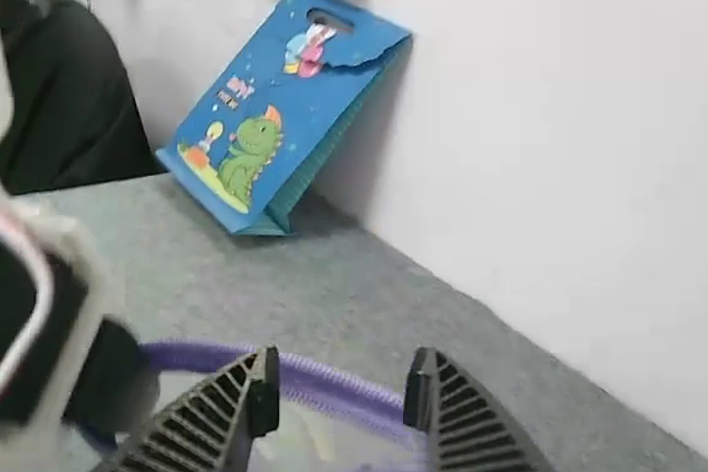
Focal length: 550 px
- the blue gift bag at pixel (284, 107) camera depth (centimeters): 58.5
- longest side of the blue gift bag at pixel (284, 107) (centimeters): 25.9
